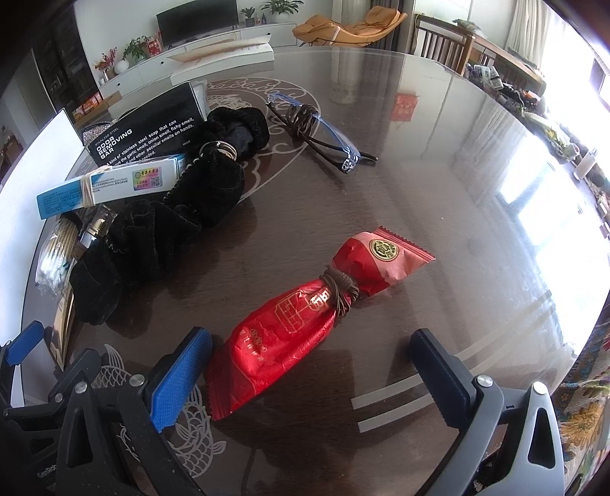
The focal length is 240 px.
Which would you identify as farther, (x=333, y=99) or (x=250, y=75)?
(x=250, y=75)

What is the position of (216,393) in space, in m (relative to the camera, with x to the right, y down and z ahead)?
(-0.042, 0.060, 0.089)

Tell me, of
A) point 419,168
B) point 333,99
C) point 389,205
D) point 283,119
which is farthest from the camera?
point 333,99

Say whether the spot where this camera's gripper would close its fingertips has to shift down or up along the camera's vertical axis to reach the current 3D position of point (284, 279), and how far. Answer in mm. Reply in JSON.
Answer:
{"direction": "up", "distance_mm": 27}

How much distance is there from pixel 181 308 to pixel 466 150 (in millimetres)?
301

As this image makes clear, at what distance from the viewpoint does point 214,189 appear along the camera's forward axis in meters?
0.123

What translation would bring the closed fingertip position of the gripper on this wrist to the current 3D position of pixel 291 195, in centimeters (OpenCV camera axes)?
(-1.3, -8.3, 2.8)

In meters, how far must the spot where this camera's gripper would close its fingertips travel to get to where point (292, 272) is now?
0.033

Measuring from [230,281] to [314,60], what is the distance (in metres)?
0.436

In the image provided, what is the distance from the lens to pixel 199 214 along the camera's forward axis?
0.126m

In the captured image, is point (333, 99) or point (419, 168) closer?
point (419, 168)

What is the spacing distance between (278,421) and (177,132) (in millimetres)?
216

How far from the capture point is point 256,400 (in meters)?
0.101

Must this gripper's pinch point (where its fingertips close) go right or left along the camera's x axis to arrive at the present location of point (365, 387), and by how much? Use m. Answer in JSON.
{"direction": "right", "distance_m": 0.027}

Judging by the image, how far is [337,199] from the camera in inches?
6.13

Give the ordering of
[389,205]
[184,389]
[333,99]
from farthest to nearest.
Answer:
[333,99] → [389,205] → [184,389]

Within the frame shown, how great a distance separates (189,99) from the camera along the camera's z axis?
14.0 centimetres

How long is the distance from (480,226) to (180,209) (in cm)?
21.1

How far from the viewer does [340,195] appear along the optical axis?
158 millimetres

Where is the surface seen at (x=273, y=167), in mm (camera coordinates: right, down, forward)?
(-28, -74, 171)

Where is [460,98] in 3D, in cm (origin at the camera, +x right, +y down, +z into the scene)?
(27.6, -29.7, 28.0)

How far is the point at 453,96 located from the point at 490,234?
1.054ft

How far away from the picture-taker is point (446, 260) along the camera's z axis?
13.5 centimetres

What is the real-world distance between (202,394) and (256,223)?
0.353 feet

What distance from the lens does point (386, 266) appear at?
10.4 centimetres

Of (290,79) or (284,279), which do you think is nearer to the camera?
(284,279)

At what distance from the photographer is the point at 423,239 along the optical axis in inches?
5.58
